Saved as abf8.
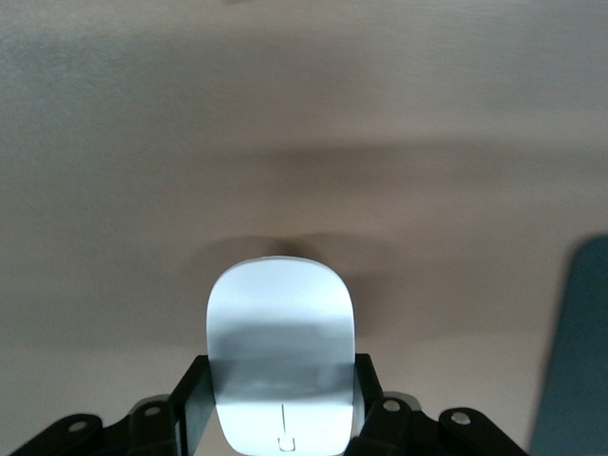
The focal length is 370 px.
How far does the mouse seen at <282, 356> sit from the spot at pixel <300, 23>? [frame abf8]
4.8 inches.
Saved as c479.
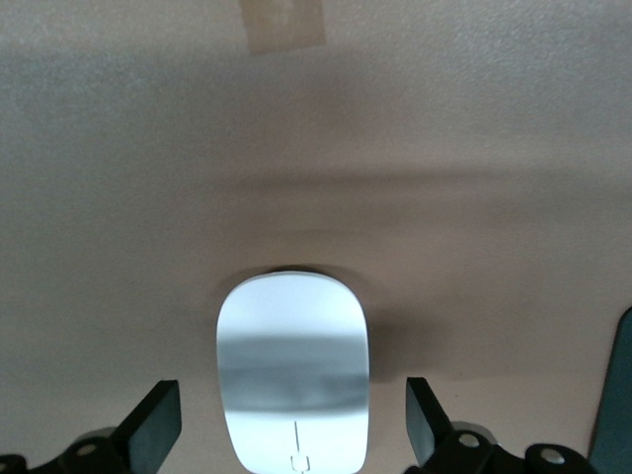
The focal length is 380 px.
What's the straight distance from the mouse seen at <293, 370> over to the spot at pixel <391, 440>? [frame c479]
3.0 inches.
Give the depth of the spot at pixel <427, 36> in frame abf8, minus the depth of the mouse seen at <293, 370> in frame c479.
-1.1 inches.
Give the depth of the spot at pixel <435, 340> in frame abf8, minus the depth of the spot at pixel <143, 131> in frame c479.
2.2 inches.
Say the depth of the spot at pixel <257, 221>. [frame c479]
5.6 inches.
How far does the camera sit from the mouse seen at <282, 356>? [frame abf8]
5.8 inches.
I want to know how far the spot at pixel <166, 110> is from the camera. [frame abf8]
5.4 inches.
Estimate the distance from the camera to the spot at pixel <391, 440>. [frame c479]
7.4 inches.
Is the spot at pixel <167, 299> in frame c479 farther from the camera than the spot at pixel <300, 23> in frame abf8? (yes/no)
Yes.
